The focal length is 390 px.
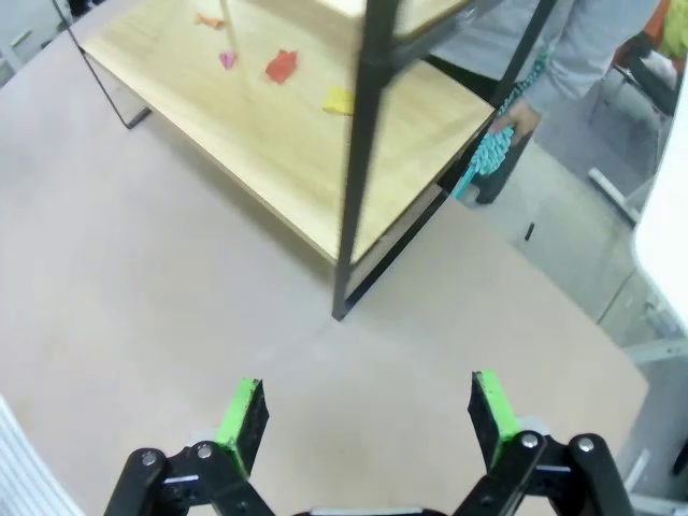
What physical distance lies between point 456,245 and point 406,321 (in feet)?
0.335

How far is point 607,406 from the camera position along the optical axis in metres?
0.349

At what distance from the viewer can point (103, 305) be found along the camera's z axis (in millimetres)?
423

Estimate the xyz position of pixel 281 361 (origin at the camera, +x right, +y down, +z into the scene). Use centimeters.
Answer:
(-5.4, 9.5, 39.3)

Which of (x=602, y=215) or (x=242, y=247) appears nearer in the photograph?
(x=242, y=247)

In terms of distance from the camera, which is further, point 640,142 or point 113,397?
point 640,142

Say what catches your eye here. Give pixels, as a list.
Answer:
- black posts (357, 161)

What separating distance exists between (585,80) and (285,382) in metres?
0.597

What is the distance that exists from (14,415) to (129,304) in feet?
0.850

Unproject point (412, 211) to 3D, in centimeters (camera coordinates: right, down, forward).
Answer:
(8.7, -6.4, 42.5)

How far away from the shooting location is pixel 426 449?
0.356 metres

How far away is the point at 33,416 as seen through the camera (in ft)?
1.264

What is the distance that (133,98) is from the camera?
517 mm

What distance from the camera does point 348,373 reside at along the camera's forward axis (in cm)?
38.5

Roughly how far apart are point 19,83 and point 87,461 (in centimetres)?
77.3

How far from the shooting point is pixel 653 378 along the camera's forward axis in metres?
1.078

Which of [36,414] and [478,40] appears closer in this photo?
[36,414]

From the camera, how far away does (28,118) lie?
21.22 inches
